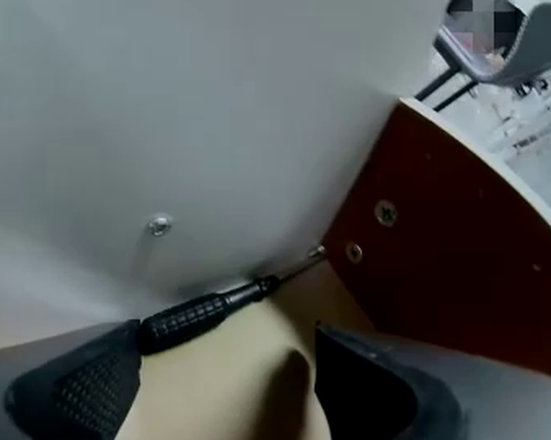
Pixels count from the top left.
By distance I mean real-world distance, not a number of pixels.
> Work out how far the point at (108, 391) is from the point at (362, 351). No need to be exact.
About 7 centimetres, straight-line.
> Work out how far the point at (449, 318) is from the point at (93, 375). No need to be exact.
About 12 centimetres, straight-line.
> Work out how far the point at (424, 390) is from the point at (22, 367). No need to be exact.
About 9 centimetres, straight-line.
